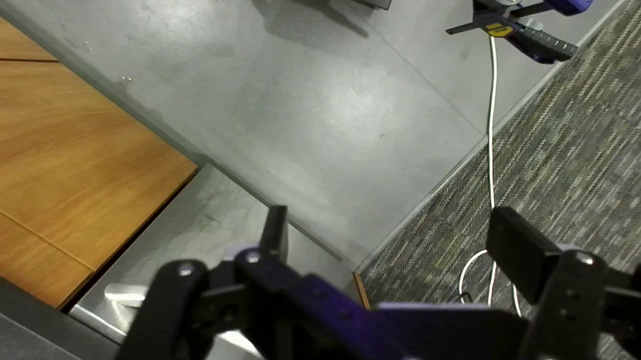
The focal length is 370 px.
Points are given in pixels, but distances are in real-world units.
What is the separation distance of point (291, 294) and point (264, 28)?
1083 millimetres

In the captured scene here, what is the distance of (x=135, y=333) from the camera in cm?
8.3

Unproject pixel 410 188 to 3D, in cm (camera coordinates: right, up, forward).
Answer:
(31.1, -2.9, 126.7)

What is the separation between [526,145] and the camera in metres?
1.304

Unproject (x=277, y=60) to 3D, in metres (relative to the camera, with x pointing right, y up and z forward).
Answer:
(-0.129, 0.355, 1.085)

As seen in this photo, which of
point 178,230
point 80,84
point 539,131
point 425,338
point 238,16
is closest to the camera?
point 425,338

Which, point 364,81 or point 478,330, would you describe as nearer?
point 478,330

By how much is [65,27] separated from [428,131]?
111.5cm

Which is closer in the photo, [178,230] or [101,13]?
[178,230]

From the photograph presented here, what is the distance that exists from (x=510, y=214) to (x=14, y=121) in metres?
0.788

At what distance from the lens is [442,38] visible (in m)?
1.103

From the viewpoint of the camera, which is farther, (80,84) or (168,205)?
(80,84)

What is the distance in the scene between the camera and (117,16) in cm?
103.1

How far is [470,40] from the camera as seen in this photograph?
1112mm

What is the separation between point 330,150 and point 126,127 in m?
0.582

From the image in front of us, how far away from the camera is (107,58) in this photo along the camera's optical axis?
105.8 centimetres

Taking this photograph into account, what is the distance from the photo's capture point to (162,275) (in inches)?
4.11

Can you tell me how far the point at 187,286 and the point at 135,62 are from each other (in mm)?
1149

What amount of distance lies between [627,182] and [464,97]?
2.484 ft

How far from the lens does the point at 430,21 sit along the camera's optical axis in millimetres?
1083

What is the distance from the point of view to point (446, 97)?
3.831 ft

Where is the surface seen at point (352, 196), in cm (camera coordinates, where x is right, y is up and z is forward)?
(10.9, -5.5, 124.8)

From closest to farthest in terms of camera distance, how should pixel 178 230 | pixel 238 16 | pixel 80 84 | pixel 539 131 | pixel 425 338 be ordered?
pixel 425 338
pixel 178 230
pixel 80 84
pixel 238 16
pixel 539 131
